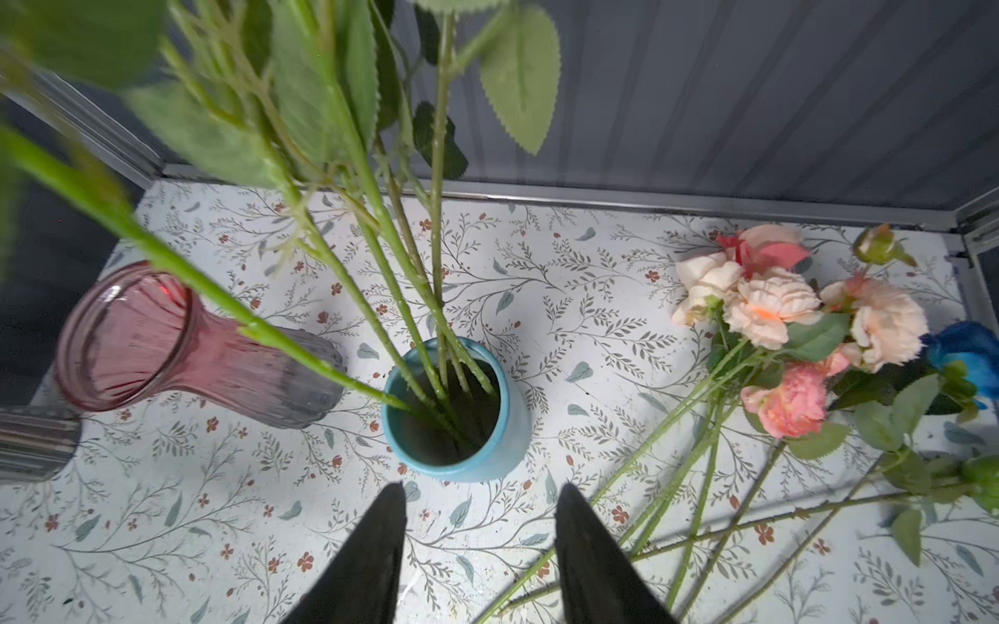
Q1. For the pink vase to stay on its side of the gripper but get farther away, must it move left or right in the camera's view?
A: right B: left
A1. B: left

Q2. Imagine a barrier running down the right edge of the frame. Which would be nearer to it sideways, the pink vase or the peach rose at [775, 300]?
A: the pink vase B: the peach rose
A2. B: the peach rose

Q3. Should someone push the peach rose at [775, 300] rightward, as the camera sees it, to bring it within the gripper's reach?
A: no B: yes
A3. A: no

